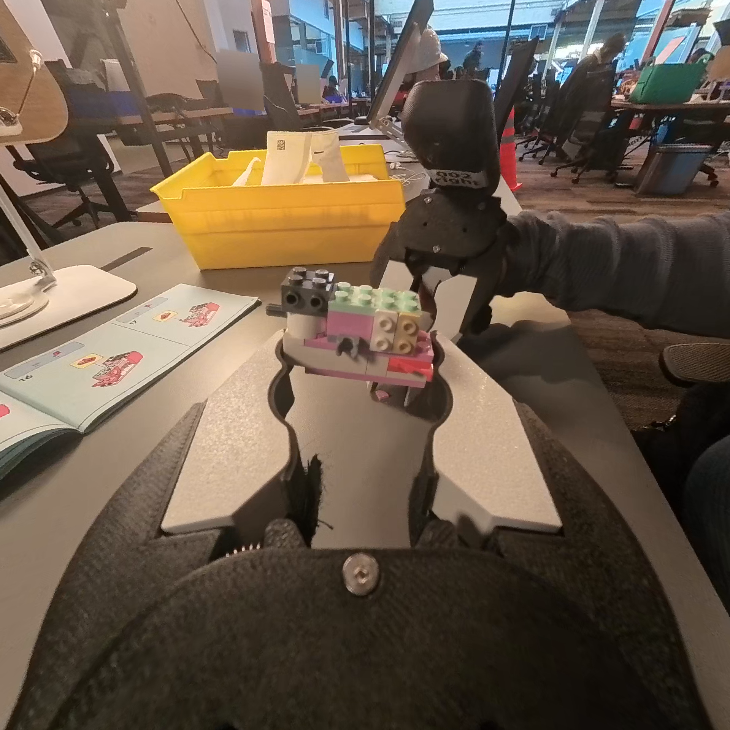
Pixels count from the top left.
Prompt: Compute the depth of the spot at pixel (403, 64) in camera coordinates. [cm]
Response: Roughly 84.5 cm

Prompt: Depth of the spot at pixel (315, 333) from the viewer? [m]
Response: Roughly 0.112 m

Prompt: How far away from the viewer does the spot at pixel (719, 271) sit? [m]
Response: Roughly 0.248 m

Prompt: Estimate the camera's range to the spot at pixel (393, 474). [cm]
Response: Roughly 18.5 cm

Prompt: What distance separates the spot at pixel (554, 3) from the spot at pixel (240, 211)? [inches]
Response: Roughly 296.0 in

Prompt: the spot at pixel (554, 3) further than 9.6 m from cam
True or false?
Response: False

